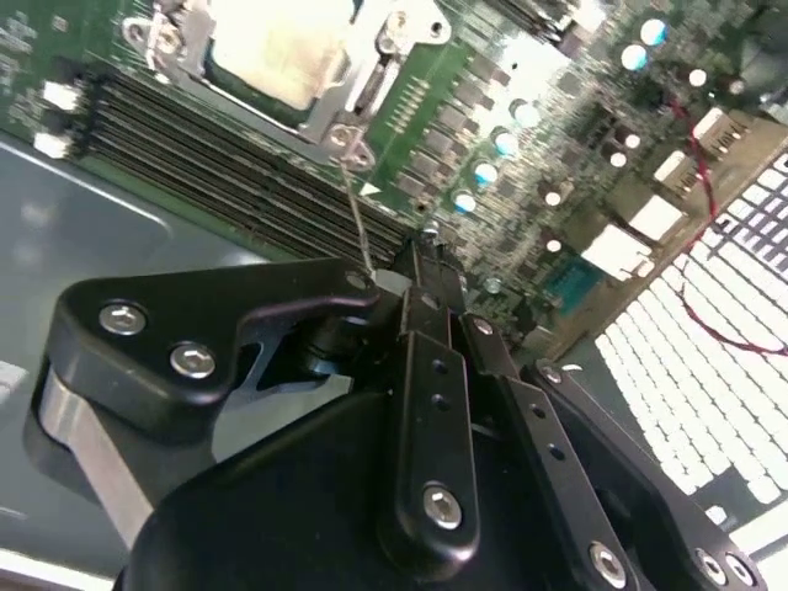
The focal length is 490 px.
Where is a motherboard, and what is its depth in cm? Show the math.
Location: (515, 129)
Opposite edges: (104, 177), (754, 177)
Apparent span = 754 - 104 = 650 px
Real span ≈ 24.9 cm
Depth = focal length · real span / apparent span = 490 · 24.9 / 650 = 18.8 cm
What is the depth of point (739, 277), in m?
0.155
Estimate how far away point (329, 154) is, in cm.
19.7
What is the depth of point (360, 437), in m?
0.077
